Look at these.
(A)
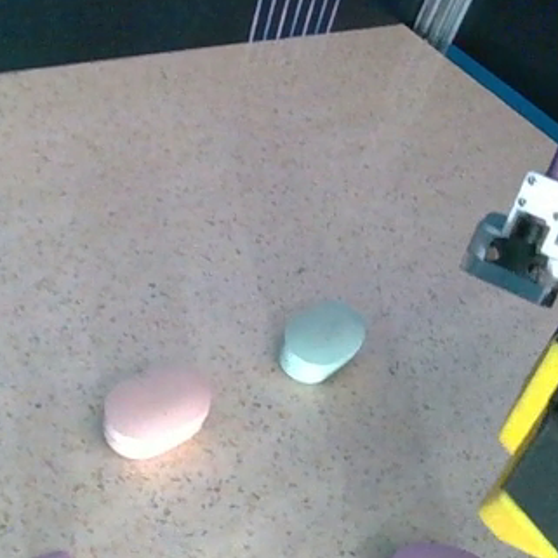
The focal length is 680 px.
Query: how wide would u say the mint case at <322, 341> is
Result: ~4.4 cm.
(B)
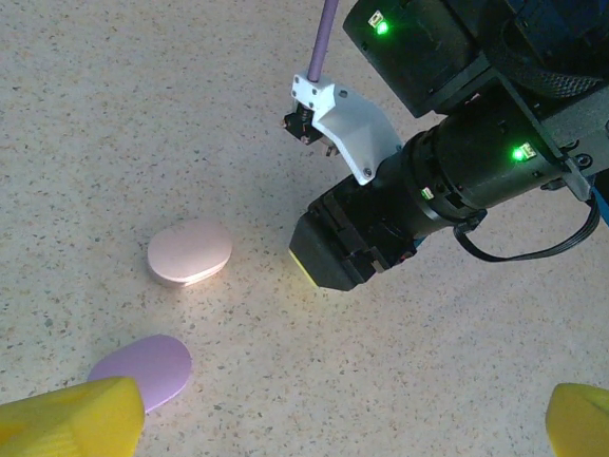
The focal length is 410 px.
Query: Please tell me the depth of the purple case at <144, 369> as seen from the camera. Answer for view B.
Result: ~24.2 cm.
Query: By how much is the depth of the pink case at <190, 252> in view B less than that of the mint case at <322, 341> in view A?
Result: 12.9 cm.
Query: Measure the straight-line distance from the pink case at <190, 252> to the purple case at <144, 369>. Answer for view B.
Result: ~8.2 cm.
